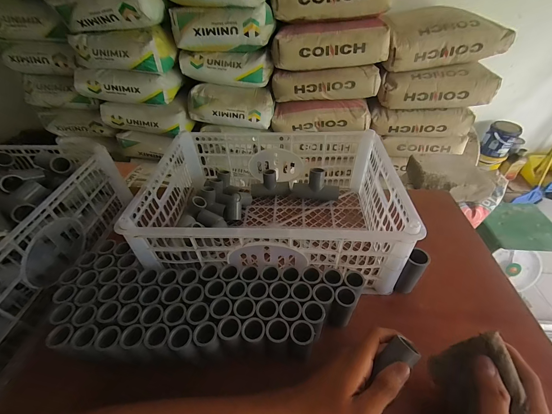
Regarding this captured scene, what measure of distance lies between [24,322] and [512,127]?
2186 millimetres

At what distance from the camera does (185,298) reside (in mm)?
336

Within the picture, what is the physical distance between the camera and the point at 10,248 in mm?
320

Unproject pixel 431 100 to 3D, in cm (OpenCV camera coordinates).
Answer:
(60.0, -41.0, 98.2)

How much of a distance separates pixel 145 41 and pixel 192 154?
2.135 feet

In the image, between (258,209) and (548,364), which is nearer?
(548,364)

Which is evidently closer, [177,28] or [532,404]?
[532,404]

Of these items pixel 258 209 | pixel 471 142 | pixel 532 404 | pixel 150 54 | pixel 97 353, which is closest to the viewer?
pixel 532 404

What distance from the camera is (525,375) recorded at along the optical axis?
0.246 metres

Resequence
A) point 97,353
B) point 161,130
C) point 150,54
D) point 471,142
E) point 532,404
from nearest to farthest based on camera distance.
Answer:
1. point 532,404
2. point 97,353
3. point 150,54
4. point 161,130
5. point 471,142

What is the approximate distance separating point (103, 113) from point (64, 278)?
0.913 metres

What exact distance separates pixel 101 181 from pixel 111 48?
706mm

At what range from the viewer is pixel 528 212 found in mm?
960

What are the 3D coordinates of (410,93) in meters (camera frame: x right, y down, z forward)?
(0.514, -0.434, 0.976)

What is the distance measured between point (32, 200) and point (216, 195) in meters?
0.308

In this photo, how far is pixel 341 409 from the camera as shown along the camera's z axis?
239mm

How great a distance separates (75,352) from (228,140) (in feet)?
1.342

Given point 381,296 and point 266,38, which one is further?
point 266,38

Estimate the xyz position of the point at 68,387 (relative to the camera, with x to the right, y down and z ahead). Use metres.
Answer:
(-0.214, 0.186, 0.262)

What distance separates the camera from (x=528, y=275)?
973 mm

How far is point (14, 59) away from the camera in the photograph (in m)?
1.073

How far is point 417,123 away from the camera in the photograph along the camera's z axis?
41.70 inches

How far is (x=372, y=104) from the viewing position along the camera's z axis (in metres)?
1.096
